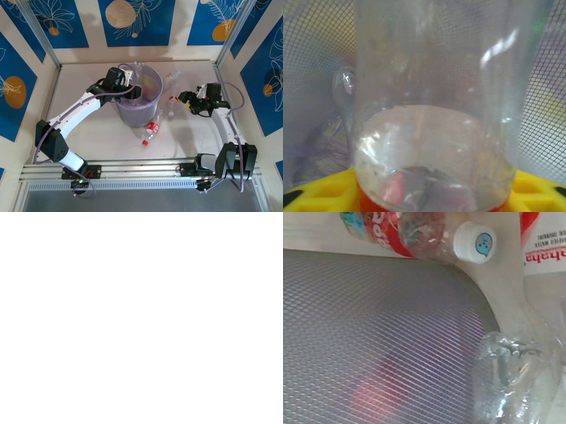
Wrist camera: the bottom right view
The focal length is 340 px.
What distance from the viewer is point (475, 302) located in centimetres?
28.7

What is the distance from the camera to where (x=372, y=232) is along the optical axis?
13.20 inches

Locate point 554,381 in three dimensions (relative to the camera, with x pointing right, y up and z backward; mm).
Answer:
(96, -47, -242)

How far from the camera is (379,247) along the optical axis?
17.68 inches

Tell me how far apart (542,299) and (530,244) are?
0.102 ft

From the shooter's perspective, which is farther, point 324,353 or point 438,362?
point 438,362

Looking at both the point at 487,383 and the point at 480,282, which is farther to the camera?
the point at 480,282

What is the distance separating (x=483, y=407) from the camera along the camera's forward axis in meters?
0.252

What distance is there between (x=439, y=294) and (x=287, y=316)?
0.114 m

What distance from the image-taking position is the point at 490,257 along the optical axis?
28.7 cm

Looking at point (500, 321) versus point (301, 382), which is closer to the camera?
point (301, 382)

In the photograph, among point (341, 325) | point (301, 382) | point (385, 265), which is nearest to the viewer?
point (301, 382)

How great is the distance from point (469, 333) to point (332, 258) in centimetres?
11.7

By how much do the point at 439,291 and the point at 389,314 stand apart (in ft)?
0.178

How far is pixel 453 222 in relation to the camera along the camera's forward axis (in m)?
0.286

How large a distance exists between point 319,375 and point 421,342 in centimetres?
7.2

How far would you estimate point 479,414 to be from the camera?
255mm

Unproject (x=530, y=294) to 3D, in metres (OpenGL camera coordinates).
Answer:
(0.061, 0.013, -0.190)

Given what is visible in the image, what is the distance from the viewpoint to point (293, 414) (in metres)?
0.187

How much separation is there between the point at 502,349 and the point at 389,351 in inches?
3.09

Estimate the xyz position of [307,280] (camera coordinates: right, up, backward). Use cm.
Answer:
(-7.3, 2.4, -22.5)

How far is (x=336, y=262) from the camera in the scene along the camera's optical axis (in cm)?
25.5

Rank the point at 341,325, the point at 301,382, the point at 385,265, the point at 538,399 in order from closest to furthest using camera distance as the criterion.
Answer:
the point at 301,382
the point at 341,325
the point at 538,399
the point at 385,265
